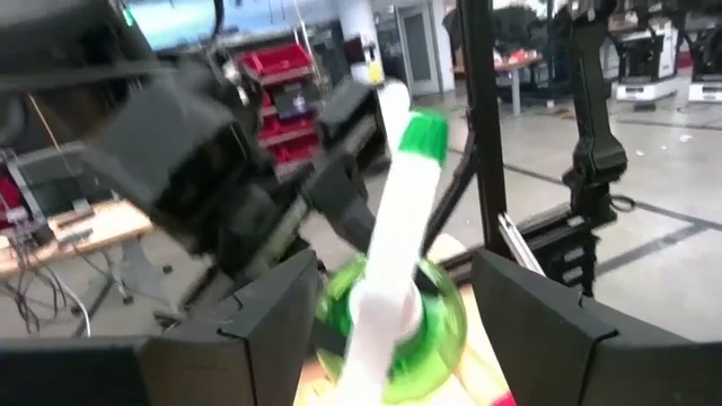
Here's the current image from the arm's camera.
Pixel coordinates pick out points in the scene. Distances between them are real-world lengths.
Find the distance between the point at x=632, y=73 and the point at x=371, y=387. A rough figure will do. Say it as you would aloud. Five thousand nine hundred sixteen millimetres.
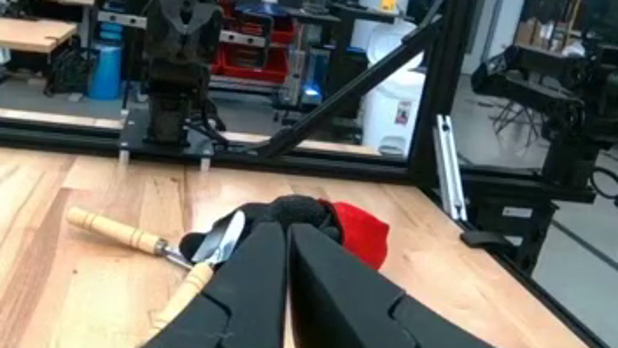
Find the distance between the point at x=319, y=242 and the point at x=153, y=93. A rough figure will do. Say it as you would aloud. Six hundred seventy-three millimetres.
